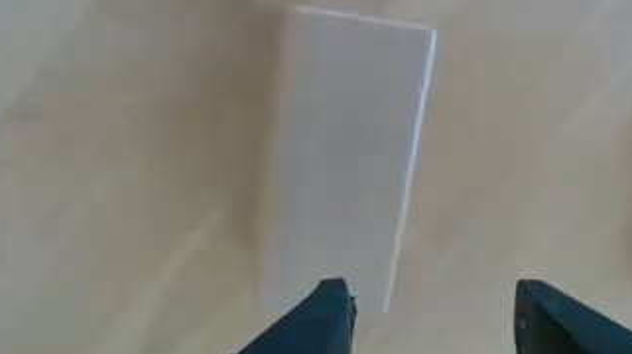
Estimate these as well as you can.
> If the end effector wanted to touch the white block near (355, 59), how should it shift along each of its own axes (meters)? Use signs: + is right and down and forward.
[-0.012, -0.035, 0.057]
